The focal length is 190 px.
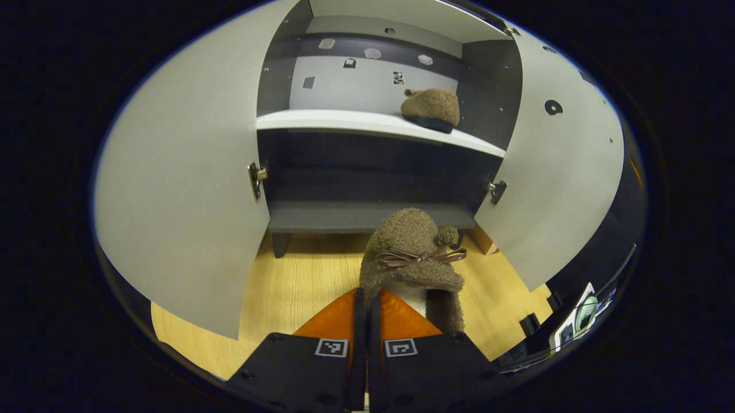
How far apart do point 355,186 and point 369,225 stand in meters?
0.174

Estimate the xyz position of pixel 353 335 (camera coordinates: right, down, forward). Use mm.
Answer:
(-7, 73, 73)

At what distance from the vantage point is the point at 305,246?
0.435m

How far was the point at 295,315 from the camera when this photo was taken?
279 mm

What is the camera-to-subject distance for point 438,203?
18.22 inches

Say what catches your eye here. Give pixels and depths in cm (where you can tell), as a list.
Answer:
- floor (299, 287): 33.6 cm
- cardboard box (484, 241): 46.5 cm
- brown fuzzy slipper (413, 252)

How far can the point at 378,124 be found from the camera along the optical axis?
26.6 centimetres

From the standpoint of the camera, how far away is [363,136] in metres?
0.552

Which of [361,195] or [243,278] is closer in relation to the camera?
[243,278]

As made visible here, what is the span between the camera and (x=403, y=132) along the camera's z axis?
0.280 meters

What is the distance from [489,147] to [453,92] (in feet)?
1.075

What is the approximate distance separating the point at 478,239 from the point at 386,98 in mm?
570

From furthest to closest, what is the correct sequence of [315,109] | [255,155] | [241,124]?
[315,109]
[255,155]
[241,124]

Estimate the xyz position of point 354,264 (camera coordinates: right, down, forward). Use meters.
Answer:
(-0.028, 0.146, 0.412)

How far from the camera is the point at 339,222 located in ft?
1.150

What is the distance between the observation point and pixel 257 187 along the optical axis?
0.259 meters

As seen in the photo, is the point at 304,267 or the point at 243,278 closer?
the point at 243,278

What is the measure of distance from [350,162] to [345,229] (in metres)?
0.340
